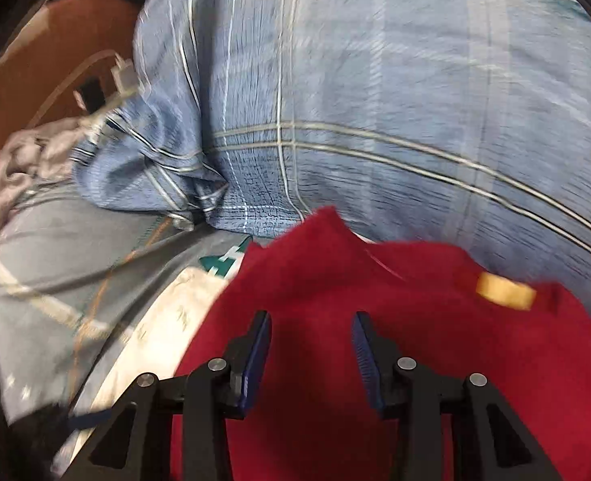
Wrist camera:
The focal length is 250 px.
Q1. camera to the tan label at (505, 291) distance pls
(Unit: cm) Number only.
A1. 13.3

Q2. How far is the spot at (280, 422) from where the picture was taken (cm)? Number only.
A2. 9.9

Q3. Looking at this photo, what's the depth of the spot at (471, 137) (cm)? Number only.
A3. 11.9

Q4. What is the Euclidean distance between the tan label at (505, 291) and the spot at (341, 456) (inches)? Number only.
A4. 6.3

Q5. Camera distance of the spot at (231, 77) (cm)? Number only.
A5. 20.4

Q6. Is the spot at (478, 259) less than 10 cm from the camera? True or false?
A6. false

